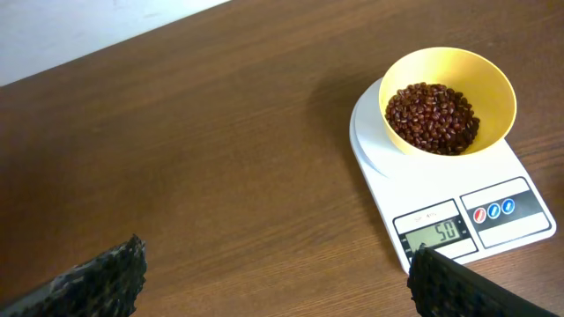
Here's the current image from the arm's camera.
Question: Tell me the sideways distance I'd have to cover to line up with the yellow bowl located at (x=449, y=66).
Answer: Roughly 175 millimetres to the right for the yellow bowl located at (x=449, y=66).

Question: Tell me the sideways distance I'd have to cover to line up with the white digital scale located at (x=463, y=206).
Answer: Roughly 187 millimetres to the right for the white digital scale located at (x=463, y=206).

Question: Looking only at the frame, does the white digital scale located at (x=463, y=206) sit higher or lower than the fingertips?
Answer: The white digital scale located at (x=463, y=206) is higher in the frame.

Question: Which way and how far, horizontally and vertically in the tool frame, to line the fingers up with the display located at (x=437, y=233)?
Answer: The sideways and vertical offset from the gripper's axis to the display located at (x=437, y=233) is 159 millimetres to the right and 124 millimetres down.

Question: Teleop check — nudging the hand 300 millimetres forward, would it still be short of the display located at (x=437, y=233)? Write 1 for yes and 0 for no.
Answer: 0

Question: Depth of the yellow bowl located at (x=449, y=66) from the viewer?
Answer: Roughly 296 millimetres from the viewpoint.

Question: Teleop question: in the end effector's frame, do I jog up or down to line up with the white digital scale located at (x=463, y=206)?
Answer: In the end effector's frame, the vertical direction toward the white digital scale located at (x=463, y=206) is down.

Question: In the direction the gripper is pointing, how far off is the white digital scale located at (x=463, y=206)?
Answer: It's 171 millimetres.

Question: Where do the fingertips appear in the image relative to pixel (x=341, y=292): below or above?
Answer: The fingertips appear above pixel (x=341, y=292) in the image.

